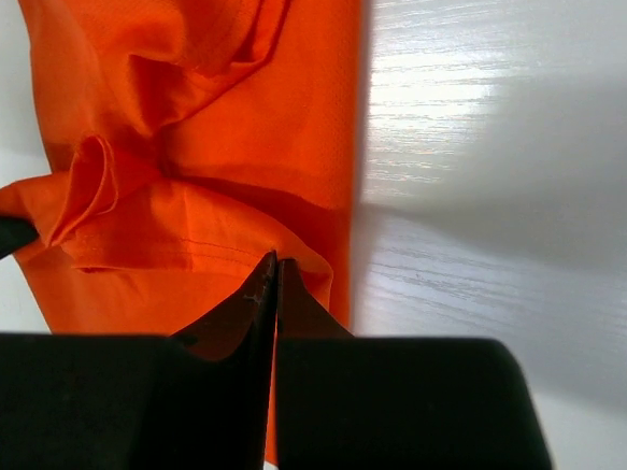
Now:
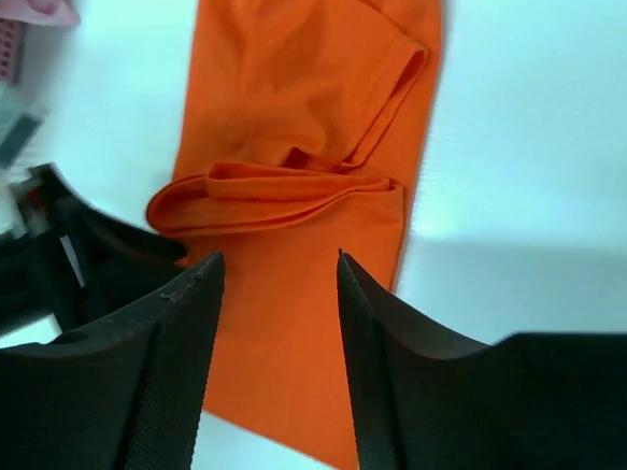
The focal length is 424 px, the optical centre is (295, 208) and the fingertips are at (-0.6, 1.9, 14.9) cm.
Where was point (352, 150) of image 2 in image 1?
[245, 34]
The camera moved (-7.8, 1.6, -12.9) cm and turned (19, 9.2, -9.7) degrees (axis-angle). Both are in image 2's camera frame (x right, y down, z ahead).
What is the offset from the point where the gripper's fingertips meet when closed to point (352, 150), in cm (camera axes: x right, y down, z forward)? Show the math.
In image 1: (245, 34)
Lens distortion: small
Without the rotation = (245, 34) rotated by (-19, -9.2, 9.7) degrees = (198, 170)
Parallax in x = 198 − 352 = -154 px
Pixels from centre = 198 − 295 = -97 px
Depth = (focal length × move right − pixels from centre × move ahead) / parallax = (424 × (-7.8) − (-97) × (-12.9)) / (-154) = (-3307.2 − 1251.3) / (-154) = -4558.5 / (-154) = 29.6 cm
Right of the camera = (x − centre x) × depth / focal length = (352 − 295) × 29.6 / 424 = 4.0 cm
Down from the camera = (y − centre y) × depth / focal length = (150 − 208) × 29.6 / 424 = -4.0 cm
From the fingertips = (right, down, depth) − fingertips = (4.0, -4.0, 29.6) − (-0.6, 1.9, 14.9) = (4.6, -5.9, 14.7) cm
Between the fingers? no
